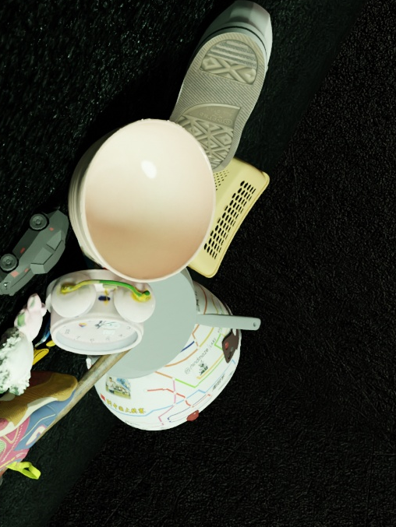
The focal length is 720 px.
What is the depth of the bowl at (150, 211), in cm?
67.6
